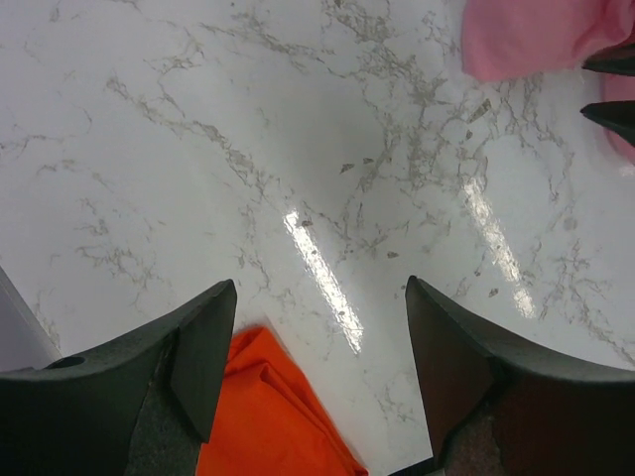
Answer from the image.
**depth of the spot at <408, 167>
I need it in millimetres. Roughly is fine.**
352 mm

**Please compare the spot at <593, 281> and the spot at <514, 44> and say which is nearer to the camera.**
the spot at <514, 44>

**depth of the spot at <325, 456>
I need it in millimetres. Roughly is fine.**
379 mm

